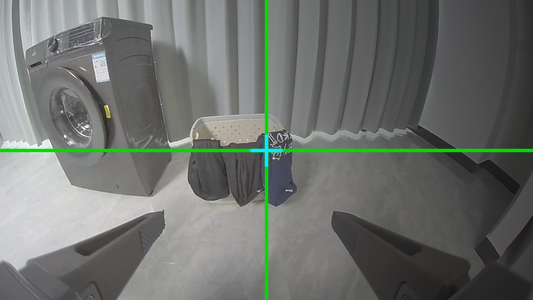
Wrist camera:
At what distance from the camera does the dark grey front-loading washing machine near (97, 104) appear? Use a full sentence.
The range from the camera to the dark grey front-loading washing machine near (97, 104) is 56.9 cm.
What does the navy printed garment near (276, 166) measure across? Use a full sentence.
The real width of the navy printed garment near (276, 166) is roughly 12.3 cm.
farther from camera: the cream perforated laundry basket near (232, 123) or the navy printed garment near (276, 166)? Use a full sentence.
Comparing the navy printed garment near (276, 166) and the cream perforated laundry basket near (232, 123), the more distant object is the cream perforated laundry basket.
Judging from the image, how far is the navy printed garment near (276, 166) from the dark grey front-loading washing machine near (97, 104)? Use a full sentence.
A straight line from the navy printed garment near (276, 166) to the dark grey front-loading washing machine near (97, 104) would be 72.8 cm long.
